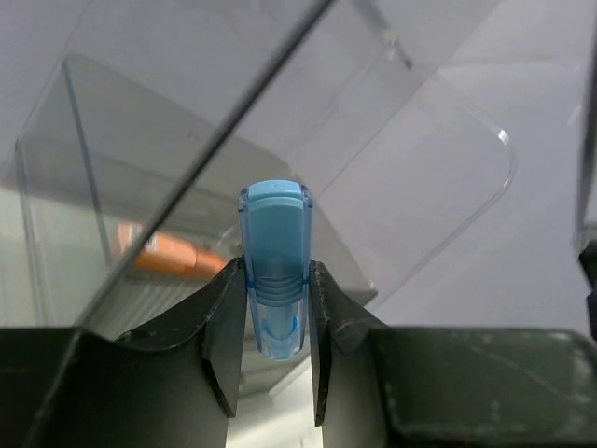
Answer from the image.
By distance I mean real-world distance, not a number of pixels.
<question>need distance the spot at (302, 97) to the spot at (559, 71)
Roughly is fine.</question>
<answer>Best guess: 331 millimeters.</answer>
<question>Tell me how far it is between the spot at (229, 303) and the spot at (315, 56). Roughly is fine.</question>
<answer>I'd say 395 millimeters.</answer>
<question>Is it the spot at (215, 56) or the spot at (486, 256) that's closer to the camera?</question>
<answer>That's the spot at (215, 56).</answer>
